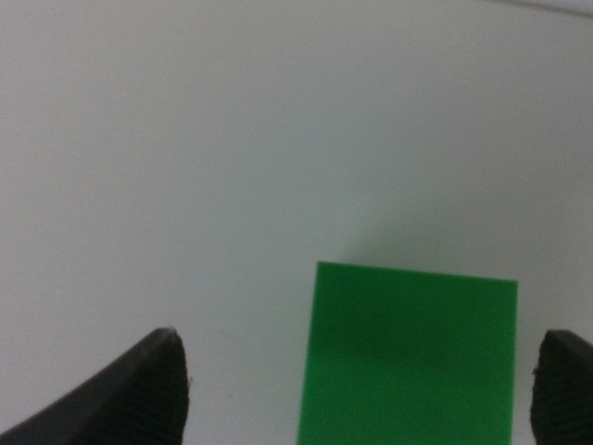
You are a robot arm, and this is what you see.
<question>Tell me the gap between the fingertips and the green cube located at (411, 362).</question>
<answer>approx 0.9 inches</answer>
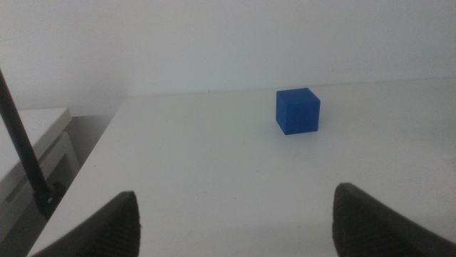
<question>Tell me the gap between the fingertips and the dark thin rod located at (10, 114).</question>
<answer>approx 16.4 inches</answer>
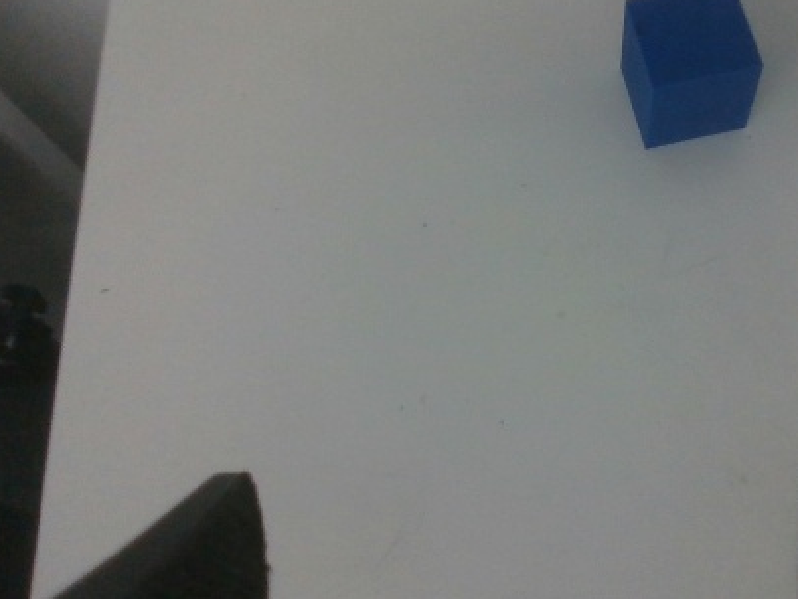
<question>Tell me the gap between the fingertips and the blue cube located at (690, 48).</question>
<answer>approx 12.8 inches</answer>
